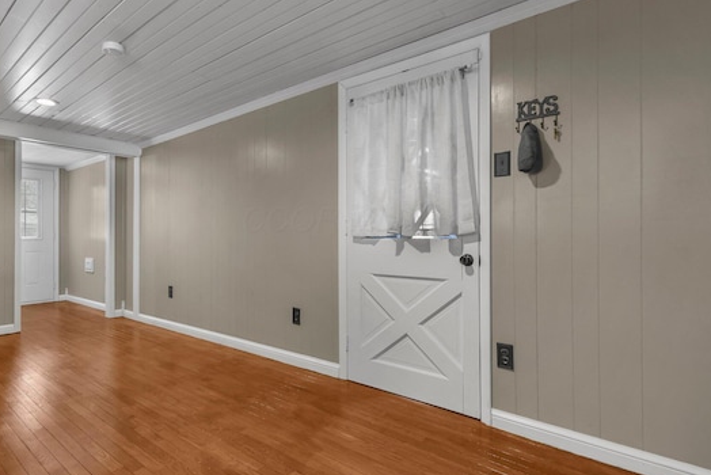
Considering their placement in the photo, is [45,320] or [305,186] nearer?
[305,186]

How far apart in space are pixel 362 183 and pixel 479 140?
0.89 metres

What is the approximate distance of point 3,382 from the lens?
2972 mm

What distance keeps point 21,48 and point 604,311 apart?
3846 millimetres

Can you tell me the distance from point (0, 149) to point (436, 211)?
4873 mm

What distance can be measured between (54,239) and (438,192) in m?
6.83

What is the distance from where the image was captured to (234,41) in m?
2.58

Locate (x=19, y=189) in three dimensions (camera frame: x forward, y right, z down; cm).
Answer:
(444, -392, -56)

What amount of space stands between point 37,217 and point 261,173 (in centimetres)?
504

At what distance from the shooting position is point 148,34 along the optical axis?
241 cm

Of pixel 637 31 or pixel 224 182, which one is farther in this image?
pixel 224 182

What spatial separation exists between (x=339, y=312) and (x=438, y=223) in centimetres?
111

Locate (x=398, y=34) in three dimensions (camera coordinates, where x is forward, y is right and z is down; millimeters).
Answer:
(2607, 274, -1330)

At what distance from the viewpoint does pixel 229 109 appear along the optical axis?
4.00m

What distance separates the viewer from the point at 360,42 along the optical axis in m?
2.70

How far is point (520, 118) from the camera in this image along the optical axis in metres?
2.35

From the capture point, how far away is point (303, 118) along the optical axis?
3404 millimetres

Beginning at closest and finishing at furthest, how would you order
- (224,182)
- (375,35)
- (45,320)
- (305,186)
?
1. (375,35)
2. (305,186)
3. (224,182)
4. (45,320)

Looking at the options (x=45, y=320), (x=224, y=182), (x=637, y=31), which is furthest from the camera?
(x=45, y=320)

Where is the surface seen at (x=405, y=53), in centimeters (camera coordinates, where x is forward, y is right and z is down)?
(278, 34, -128)

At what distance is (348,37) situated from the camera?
2.61 metres

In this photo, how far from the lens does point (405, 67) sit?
110 inches

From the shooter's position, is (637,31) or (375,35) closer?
(637,31)
